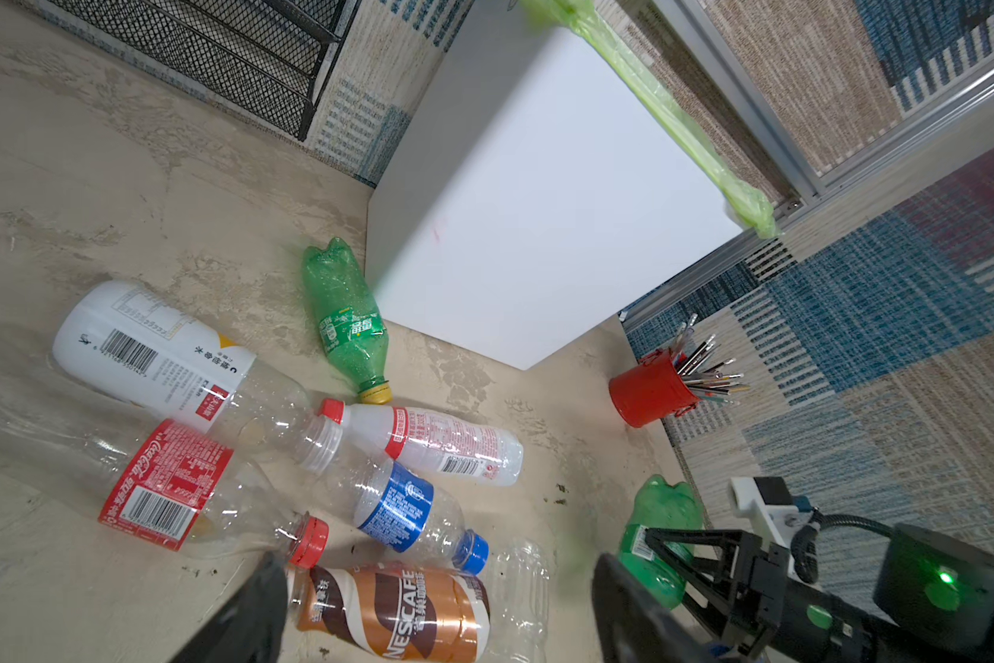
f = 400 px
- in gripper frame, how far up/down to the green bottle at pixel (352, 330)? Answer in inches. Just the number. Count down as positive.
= 2.7
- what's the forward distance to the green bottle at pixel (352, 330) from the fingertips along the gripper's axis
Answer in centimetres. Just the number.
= 27.9
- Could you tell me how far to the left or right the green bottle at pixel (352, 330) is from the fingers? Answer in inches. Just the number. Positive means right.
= -3.0
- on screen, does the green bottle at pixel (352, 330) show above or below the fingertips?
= above
